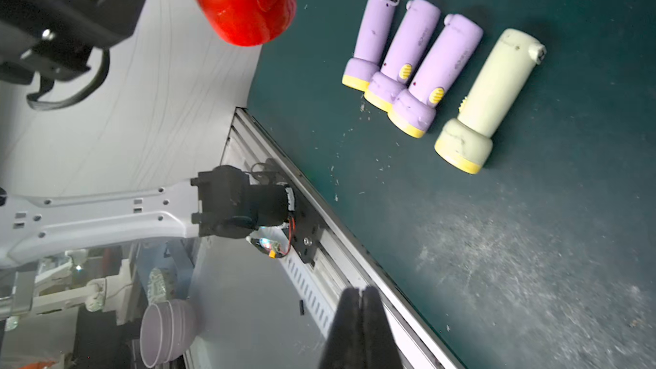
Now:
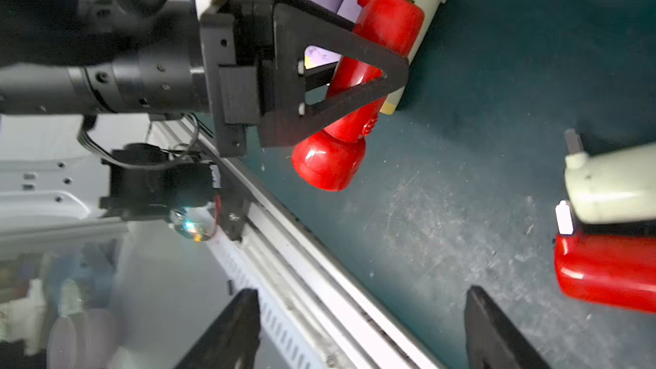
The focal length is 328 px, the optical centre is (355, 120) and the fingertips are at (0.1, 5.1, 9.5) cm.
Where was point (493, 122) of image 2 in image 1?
[593, 198]
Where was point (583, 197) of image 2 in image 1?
out of view
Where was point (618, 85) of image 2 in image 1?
out of view
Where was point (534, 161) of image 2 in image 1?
[642, 250]
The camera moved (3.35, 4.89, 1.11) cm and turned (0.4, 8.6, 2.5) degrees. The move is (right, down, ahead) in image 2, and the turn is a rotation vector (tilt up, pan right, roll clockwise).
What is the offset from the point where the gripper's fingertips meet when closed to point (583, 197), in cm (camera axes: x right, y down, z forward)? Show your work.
In image 1: out of view, so can't triangulate
Depth ~ 19.0 cm
Right of the camera ~ 13.2 cm
Down from the camera ~ 4.2 cm
Offset = (right, down, depth) - fingertips = (13.2, 4.2, 19.0) - (0.1, 5.1, 9.5) = (13.1, -0.9, 9.5) cm
Between the fingers? no
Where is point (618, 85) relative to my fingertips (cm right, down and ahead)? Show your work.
In image 1: out of view, so can't triangulate
Depth ~ 21.4 cm
Right of the camera ~ 17.1 cm
Down from the camera ~ -2.1 cm
Offset = (right, down, depth) - fingertips = (17.1, -2.1, 21.4) - (0.1, 5.1, 9.5) = (17.0, -7.2, 11.9) cm
Between the fingers? no
